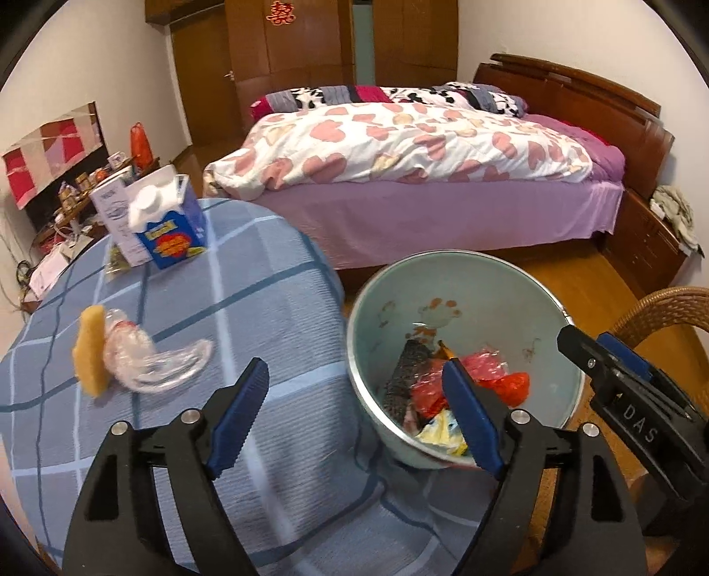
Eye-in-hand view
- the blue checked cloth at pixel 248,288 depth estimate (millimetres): 237
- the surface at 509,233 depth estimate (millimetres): 933
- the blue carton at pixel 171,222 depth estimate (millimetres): 247
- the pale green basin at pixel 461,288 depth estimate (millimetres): 307
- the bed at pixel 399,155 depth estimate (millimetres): 673
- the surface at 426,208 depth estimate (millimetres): 790
